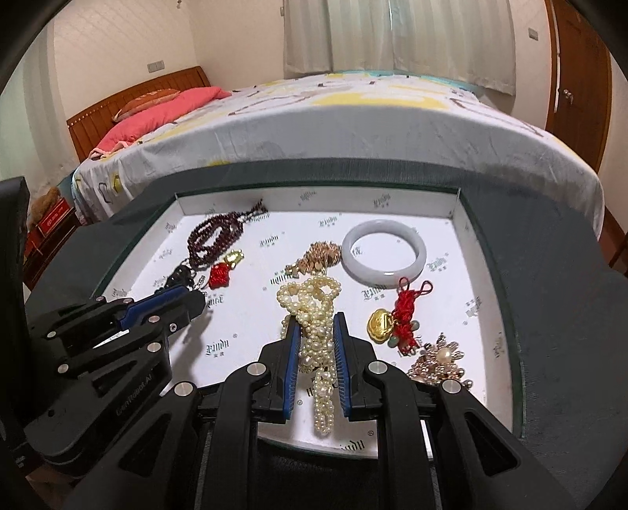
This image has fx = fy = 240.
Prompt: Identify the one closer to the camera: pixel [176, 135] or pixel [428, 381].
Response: pixel [428, 381]

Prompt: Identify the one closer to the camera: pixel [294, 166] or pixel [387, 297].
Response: pixel [387, 297]

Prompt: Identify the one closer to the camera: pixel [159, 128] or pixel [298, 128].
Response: pixel [298, 128]

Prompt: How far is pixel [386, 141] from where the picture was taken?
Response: 335 mm

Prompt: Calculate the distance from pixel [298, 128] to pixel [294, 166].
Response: 84 mm

